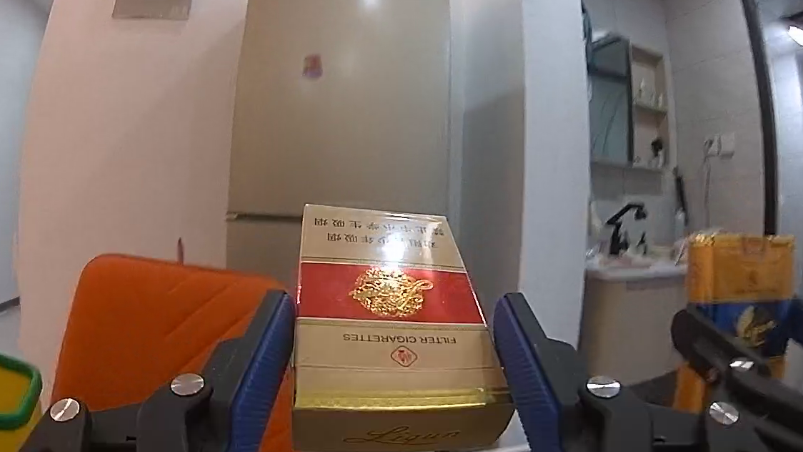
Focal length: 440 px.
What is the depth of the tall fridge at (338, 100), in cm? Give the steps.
Real size ≈ 51.5 cm
Edges: (235, 91), (450, 110)
Size in the image = √((450 − 235)² + (110 − 91)²) = 216 px
Depth = focal length × real size ÷ size in the image = 440 × 51.5 ÷ 216 = 104.9 cm
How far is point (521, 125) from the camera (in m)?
1.22
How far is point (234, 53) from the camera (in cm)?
142.8
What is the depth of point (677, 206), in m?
1.85
